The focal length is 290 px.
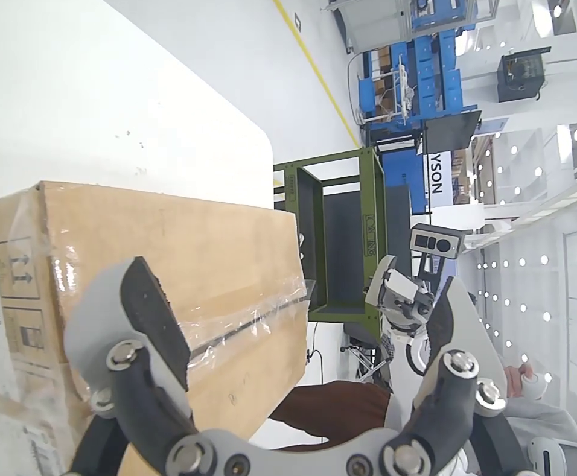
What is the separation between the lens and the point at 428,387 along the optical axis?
7.5 centimetres

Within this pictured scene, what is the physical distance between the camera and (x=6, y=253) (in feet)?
0.52

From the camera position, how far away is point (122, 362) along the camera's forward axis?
0.08 meters

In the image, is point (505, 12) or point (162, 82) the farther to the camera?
point (505, 12)

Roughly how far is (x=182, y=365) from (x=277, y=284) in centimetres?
26.0

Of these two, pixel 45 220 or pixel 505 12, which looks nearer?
pixel 45 220

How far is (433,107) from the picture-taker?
13.846ft

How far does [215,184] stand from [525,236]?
23.043ft

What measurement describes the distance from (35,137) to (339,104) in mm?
3915

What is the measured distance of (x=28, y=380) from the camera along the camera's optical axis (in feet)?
0.52

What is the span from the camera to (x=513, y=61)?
3.85 m

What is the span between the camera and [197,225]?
240 millimetres

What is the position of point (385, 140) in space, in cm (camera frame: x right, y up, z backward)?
(157.9, 158.9, -476.1)

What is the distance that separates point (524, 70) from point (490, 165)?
212.0 cm

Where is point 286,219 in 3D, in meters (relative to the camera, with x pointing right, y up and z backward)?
(-0.002, 0.024, -0.403)

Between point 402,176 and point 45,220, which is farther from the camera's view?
point 402,176

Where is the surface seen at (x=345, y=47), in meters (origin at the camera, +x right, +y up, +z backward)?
(0.811, 2.708, -4.238)

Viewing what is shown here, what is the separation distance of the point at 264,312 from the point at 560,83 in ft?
18.65

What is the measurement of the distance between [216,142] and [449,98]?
15.463 ft

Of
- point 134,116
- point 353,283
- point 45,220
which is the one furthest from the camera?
point 353,283

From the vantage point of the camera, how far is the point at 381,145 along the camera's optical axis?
485.1 cm

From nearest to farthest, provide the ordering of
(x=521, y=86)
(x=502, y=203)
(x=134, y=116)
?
(x=134, y=116) → (x=521, y=86) → (x=502, y=203)

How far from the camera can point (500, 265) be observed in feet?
19.20
